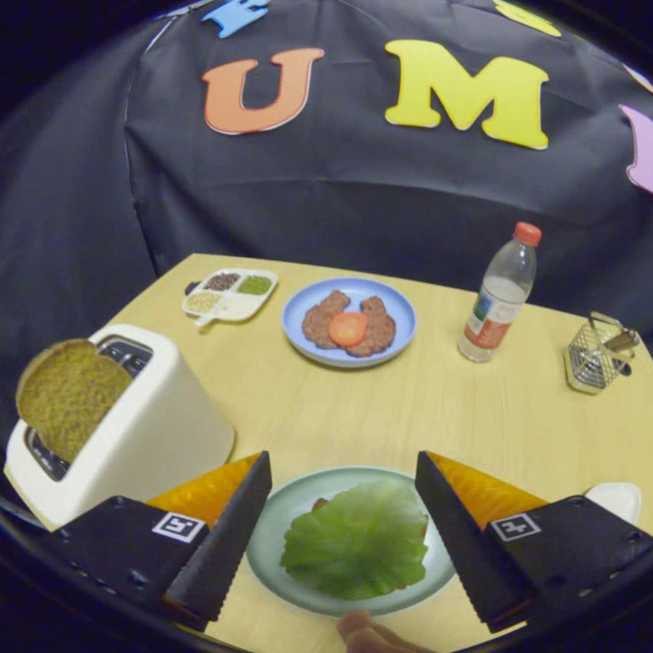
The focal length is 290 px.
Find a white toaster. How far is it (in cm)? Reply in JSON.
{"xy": [160, 441], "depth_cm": 18.0}
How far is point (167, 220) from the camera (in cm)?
69.8
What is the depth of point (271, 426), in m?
0.328
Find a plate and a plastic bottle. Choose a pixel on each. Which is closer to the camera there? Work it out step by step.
Plate: pixel (358, 287), depth ≈ 53.8 cm
Plastic bottle: pixel (507, 284), depth ≈ 32.2 cm
Comparison: 32.2 < 53.8
Answer: plastic bottle
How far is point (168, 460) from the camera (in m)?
0.187
